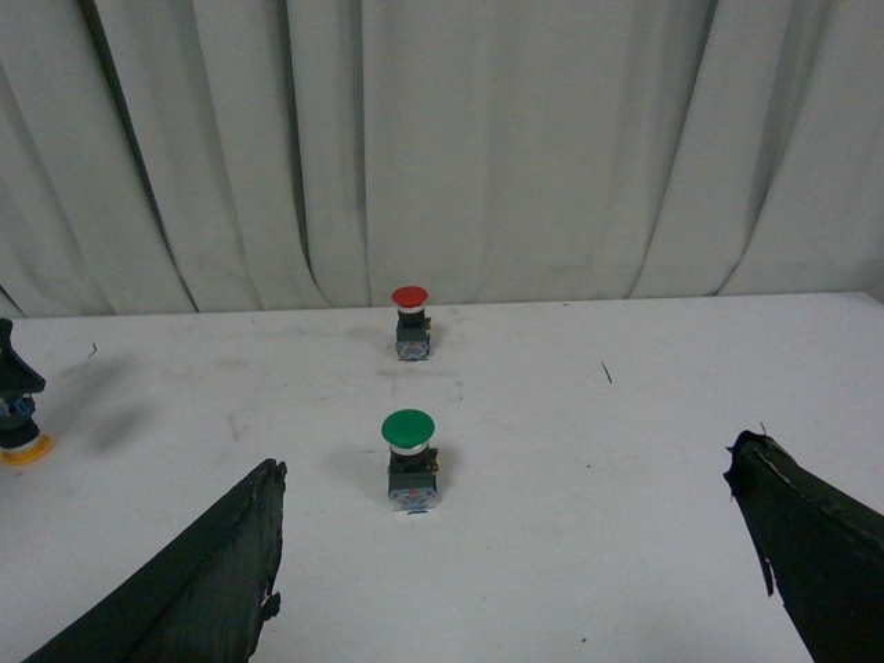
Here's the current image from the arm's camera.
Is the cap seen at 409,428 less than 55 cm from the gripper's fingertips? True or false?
true
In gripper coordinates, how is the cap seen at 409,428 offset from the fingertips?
left by 3.2 cm; down by 18.0 cm; forward by 22.8 cm
